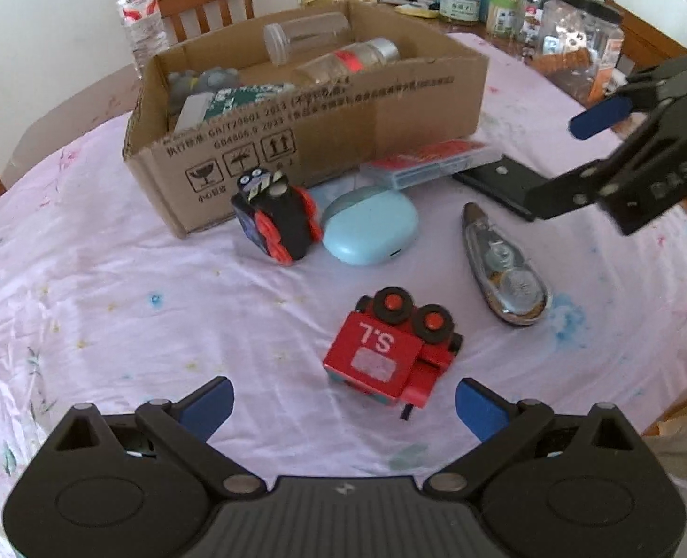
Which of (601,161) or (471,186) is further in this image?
(471,186)

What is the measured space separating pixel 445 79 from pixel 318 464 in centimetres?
24.0

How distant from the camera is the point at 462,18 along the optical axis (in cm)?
44.8

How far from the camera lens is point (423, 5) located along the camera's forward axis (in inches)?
19.28

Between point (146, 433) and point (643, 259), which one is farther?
point (643, 259)

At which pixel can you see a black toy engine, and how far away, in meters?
(279, 221), 0.170 meters

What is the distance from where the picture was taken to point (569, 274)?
19.0cm

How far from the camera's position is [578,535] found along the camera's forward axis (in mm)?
35

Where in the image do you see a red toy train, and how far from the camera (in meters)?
(390, 349), 0.143 meters

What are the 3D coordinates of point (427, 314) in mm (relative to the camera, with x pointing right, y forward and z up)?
(36, 149, -15)

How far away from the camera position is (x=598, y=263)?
0.193 meters

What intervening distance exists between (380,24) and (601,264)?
1.035ft

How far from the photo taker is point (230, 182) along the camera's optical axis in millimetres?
203

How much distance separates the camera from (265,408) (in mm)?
159

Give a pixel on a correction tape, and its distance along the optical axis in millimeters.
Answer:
(504, 268), 184 millimeters

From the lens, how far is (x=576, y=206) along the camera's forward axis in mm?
131

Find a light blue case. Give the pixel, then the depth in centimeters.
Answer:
(373, 227), 19.1 centimeters

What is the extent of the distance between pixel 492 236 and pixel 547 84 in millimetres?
307

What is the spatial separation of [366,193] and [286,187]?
0.187 ft

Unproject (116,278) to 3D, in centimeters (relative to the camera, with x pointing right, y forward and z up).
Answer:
(-15.8, 20.7, 0.2)

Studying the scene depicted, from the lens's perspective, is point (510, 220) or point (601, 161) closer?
point (601, 161)
